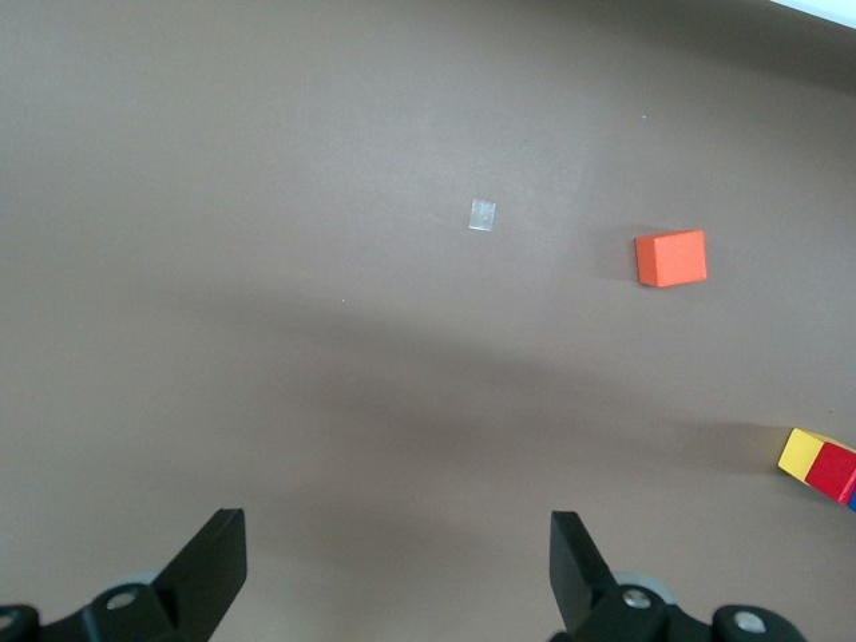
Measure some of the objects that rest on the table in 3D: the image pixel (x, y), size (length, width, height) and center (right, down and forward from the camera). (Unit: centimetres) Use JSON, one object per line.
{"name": "orange cube", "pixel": [673, 258], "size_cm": [5.7, 5.1, 4.8], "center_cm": [24.4, -6.5, 52.9]}

